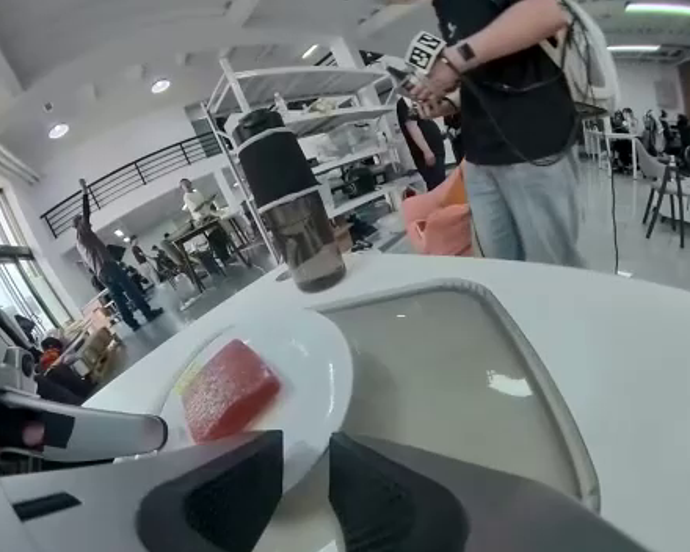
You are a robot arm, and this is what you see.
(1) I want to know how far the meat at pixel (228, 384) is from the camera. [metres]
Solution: About 0.121 m
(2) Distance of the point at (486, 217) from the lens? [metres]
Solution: About 0.780 m
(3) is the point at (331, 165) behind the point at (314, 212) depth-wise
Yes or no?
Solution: Yes
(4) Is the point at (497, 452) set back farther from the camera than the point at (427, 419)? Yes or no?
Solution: No
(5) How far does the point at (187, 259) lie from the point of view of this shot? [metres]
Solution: About 2.620 m
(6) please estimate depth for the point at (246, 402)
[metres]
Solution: About 0.115 m
